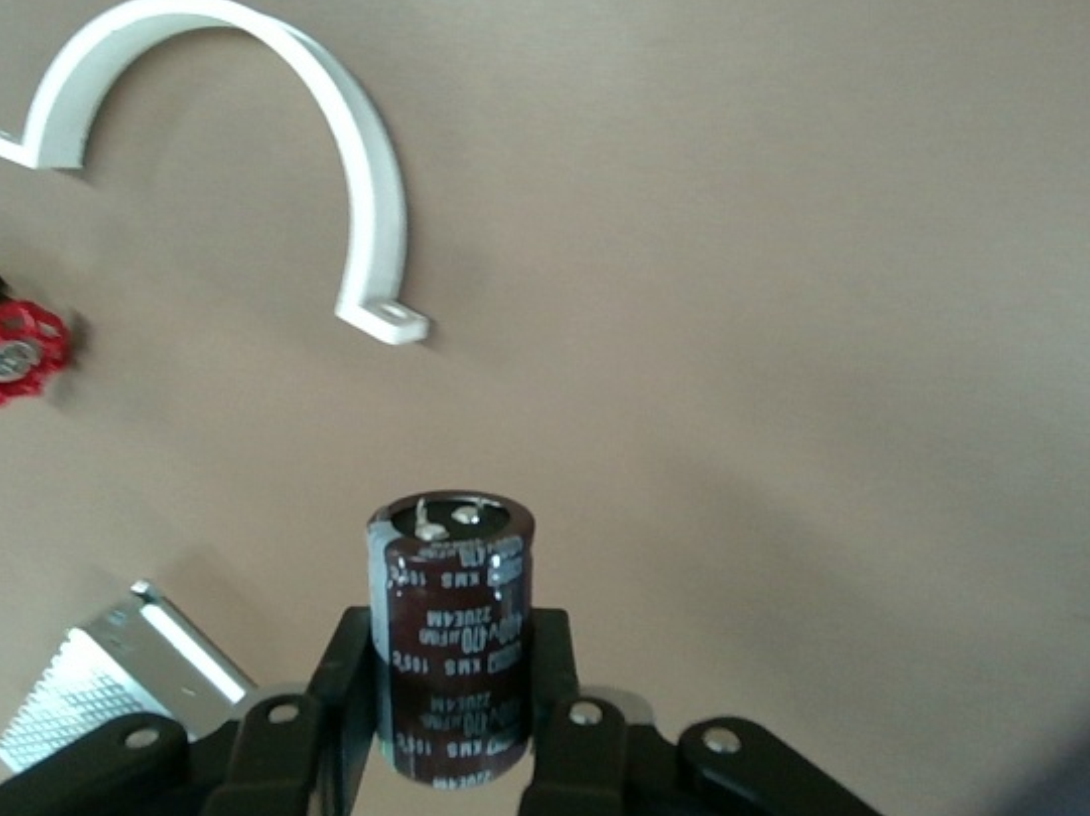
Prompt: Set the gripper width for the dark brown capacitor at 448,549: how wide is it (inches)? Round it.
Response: About 1 in.

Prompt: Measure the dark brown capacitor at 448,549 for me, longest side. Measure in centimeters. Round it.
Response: About 5 cm.

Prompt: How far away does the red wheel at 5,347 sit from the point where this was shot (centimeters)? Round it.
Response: About 33 cm.

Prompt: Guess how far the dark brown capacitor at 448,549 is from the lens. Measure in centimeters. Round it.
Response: About 13 cm.

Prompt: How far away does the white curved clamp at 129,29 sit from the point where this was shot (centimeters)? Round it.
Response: About 30 cm.

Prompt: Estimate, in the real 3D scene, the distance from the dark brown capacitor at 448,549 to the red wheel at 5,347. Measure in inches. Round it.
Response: About 12 in.

